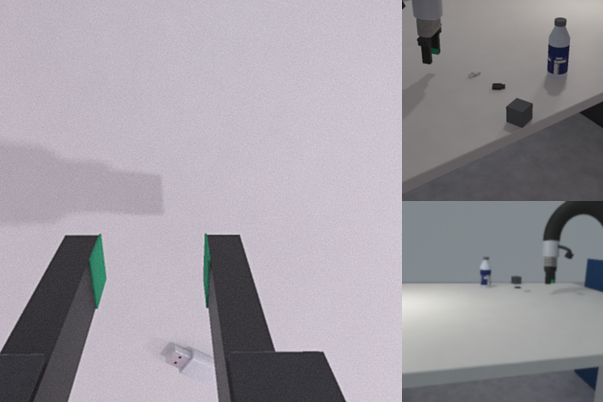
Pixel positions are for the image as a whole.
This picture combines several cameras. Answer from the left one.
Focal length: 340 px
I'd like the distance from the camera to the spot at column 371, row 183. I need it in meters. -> 0.191 m
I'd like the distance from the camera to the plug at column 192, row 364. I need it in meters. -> 0.218 m
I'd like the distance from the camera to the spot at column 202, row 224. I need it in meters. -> 0.191 m
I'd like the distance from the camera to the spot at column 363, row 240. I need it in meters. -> 0.205 m
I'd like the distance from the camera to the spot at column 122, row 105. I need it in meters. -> 0.163 m
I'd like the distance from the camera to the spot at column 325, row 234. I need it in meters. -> 0.201 m
